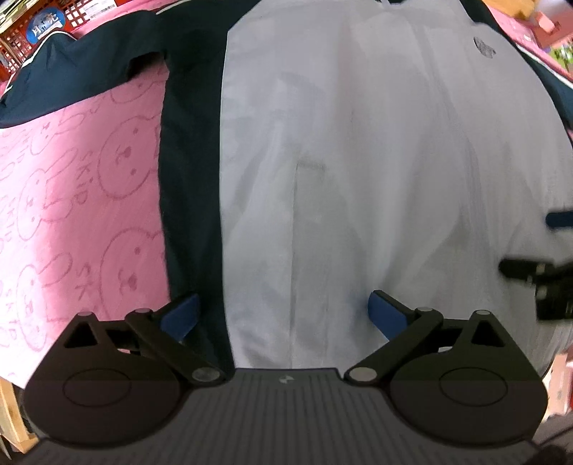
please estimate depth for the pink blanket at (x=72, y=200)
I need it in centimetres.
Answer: 16.7 cm from the camera.
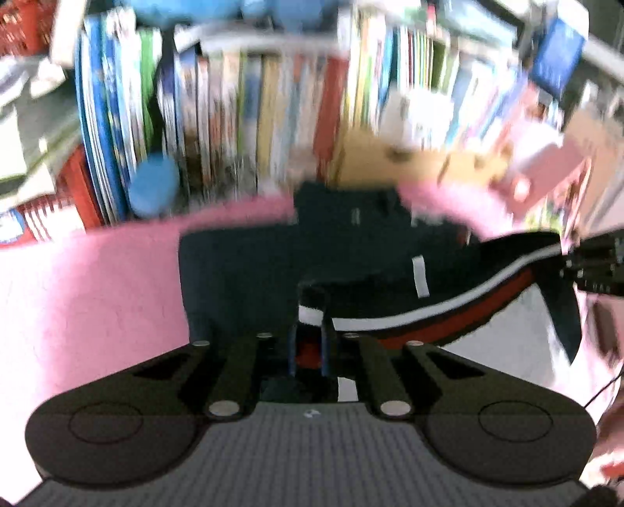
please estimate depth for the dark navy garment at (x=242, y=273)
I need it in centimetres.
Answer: 33.0 cm from the camera.
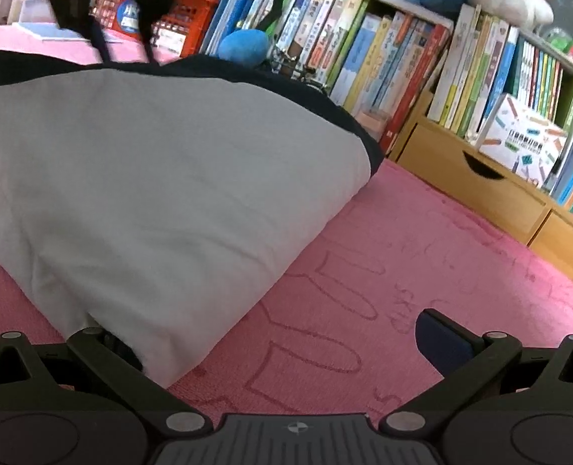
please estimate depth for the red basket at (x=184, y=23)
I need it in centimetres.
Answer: 54.6 cm from the camera.
